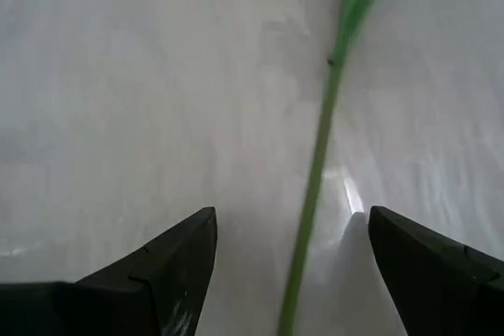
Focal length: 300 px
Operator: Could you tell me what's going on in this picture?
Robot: A long, thin green strand that looks like a plant stem runs over a pale, slightly shiny surface. Two black gripper fingers reach in from the lower left and lower right, with the strand passing between them.
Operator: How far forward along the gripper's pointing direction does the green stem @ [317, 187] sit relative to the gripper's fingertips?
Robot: 16 mm
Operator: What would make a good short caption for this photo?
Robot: Green stem between black gripper fingers
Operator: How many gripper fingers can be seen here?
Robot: Two
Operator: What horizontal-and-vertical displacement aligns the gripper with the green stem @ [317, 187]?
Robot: 11 mm to the right; 6 mm up
